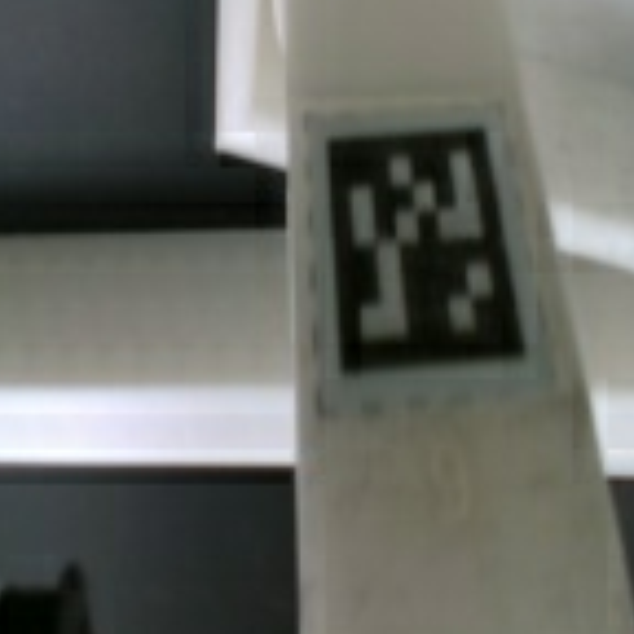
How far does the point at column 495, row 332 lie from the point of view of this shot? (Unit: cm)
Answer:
7.8 cm
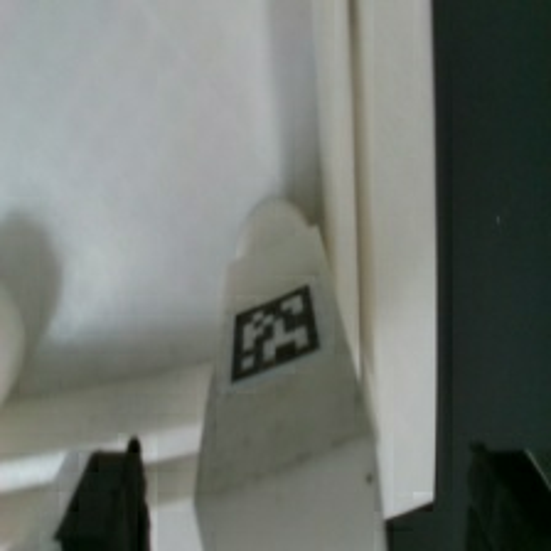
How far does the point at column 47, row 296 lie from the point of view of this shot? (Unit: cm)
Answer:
14.9 cm
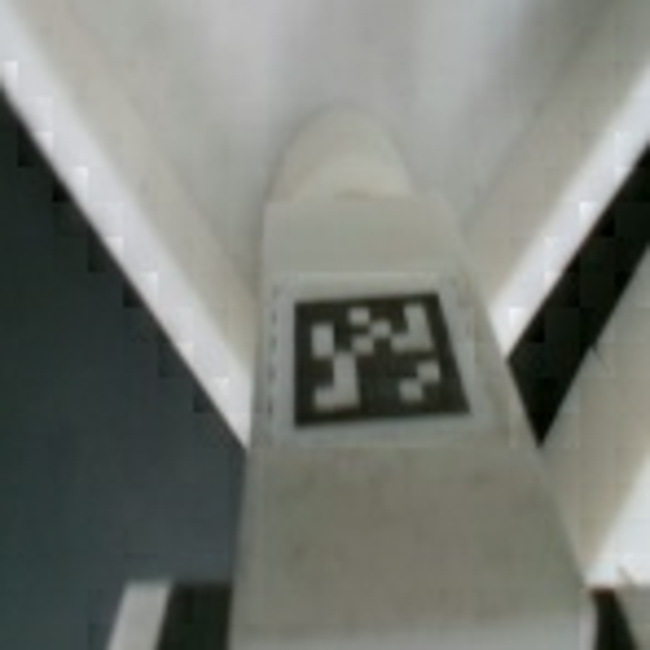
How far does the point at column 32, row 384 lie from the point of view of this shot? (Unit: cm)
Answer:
16.1 cm
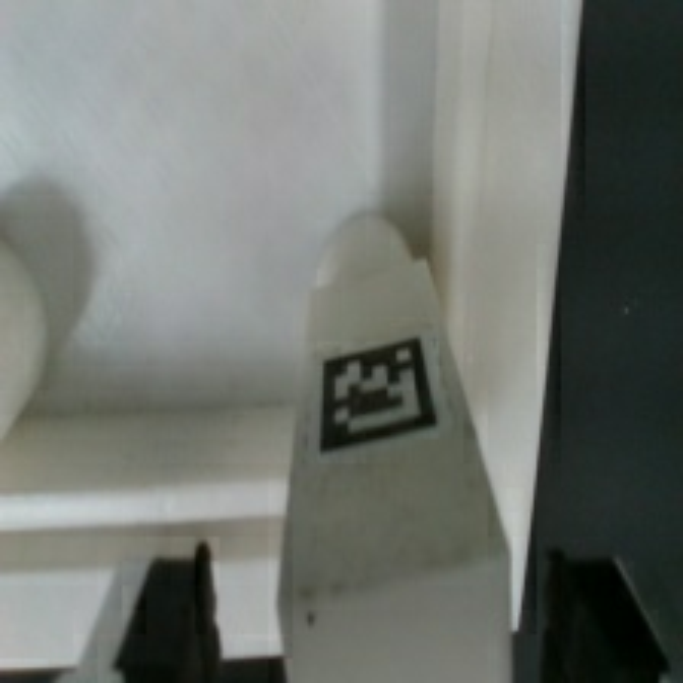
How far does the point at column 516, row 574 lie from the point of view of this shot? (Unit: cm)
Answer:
14.5 cm
